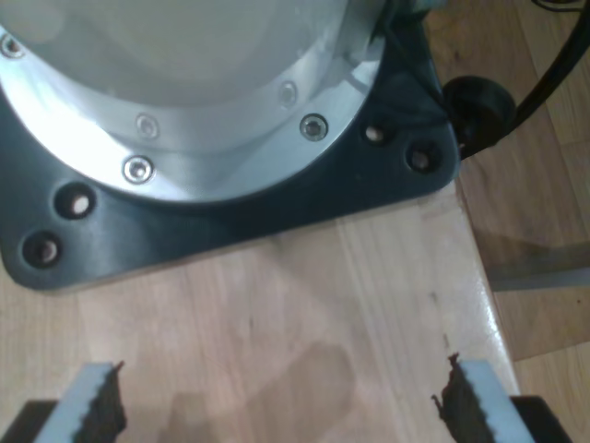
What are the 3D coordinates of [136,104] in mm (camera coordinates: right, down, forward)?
(-29, -22, 103)

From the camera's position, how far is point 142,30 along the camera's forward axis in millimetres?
77

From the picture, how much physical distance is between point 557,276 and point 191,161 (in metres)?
0.348

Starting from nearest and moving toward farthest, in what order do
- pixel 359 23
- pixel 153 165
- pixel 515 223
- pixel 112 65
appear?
pixel 112 65, pixel 359 23, pixel 153 165, pixel 515 223

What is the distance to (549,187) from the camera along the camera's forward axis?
0.979 m

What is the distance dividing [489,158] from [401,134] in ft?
2.812

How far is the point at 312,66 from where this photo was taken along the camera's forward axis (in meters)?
0.107

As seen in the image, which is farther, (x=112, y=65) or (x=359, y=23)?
(x=359, y=23)

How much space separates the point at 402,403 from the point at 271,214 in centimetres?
7.4

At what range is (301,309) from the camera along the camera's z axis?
0.181 meters

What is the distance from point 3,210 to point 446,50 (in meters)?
0.967

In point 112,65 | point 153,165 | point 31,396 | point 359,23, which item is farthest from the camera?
point 31,396

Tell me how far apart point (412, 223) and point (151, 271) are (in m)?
0.086

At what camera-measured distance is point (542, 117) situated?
992mm

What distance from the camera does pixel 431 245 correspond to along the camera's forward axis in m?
0.186

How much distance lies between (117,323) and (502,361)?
123 millimetres

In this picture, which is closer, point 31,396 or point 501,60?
point 31,396

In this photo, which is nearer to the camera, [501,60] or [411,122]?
[411,122]

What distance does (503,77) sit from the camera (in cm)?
102.0

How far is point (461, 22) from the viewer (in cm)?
102.1

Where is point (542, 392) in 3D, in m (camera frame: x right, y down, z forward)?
(0.408, 0.276, 0.941)

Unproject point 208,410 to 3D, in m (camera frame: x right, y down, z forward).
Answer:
(-0.027, 0.057, 0.175)

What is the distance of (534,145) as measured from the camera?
3.234ft
